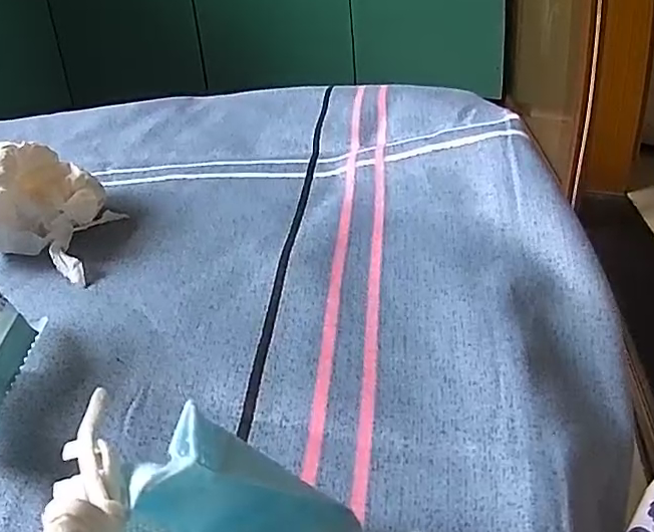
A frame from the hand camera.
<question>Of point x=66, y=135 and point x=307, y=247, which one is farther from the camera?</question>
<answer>Point x=66, y=135 sits farther back.</answer>
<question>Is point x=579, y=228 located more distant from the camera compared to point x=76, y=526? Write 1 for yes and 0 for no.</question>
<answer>1</answer>
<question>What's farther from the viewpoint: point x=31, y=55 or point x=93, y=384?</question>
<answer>It would be point x=31, y=55.</answer>
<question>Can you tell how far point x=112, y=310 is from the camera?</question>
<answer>22.4 cm or so.</answer>
